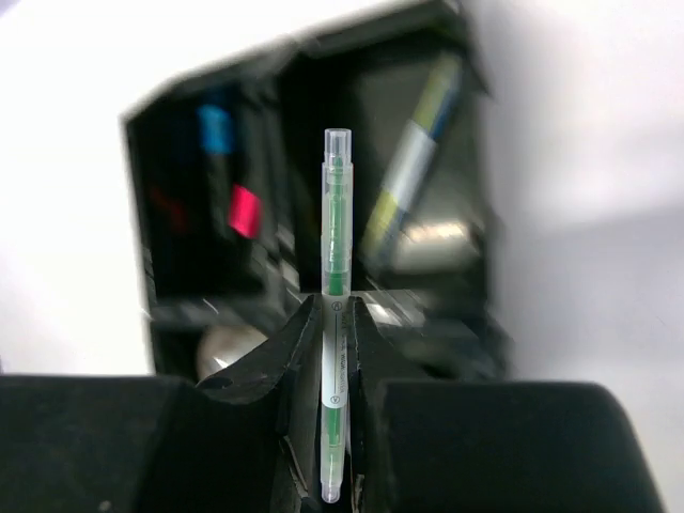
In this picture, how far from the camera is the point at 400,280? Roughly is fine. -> 12 in
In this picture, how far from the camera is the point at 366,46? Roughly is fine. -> 11 in
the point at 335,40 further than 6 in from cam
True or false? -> true
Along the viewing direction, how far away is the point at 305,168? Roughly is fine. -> 10 in
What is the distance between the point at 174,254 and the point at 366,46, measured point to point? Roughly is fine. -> 8 in
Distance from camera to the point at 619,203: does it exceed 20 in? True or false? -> false
